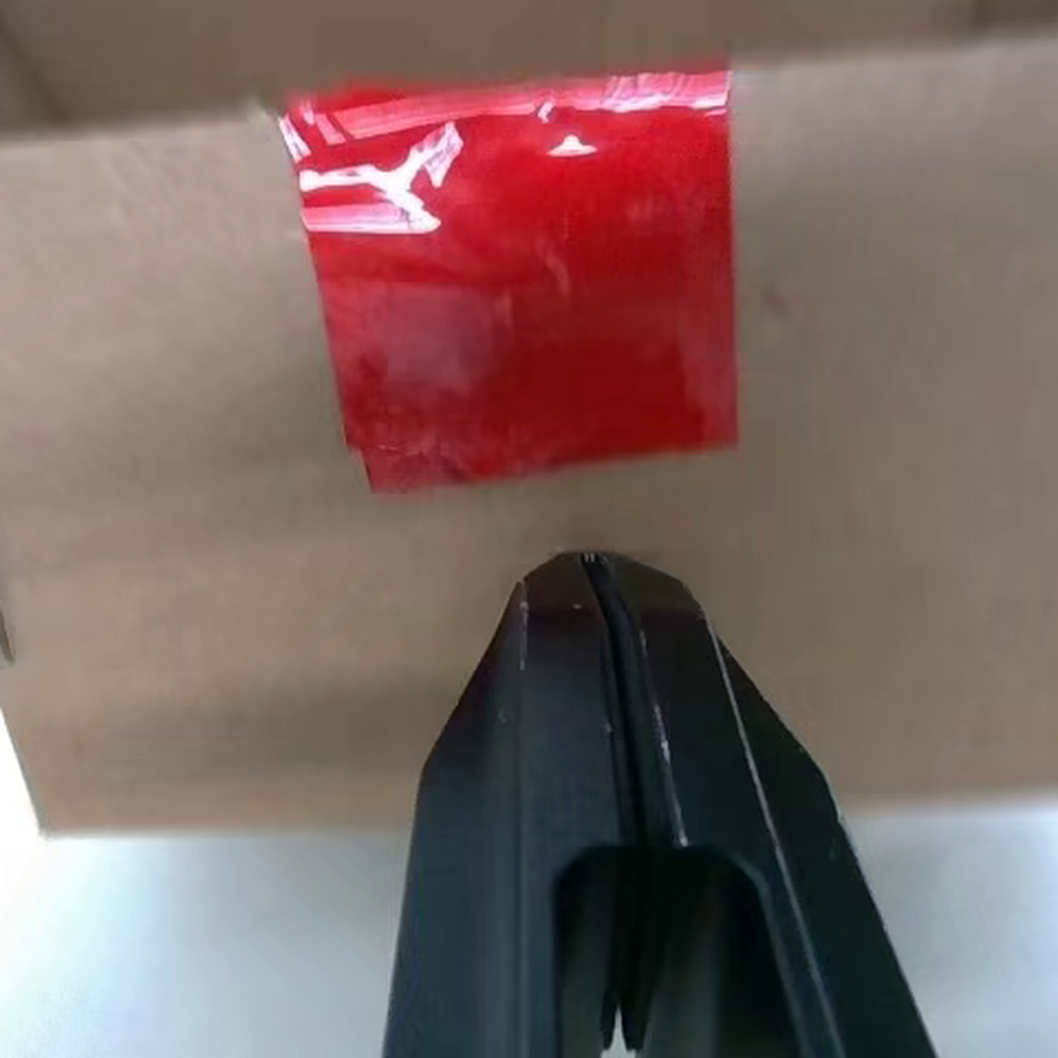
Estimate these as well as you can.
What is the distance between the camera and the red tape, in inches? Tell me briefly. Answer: Around 3.4 in.
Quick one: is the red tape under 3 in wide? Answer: Yes
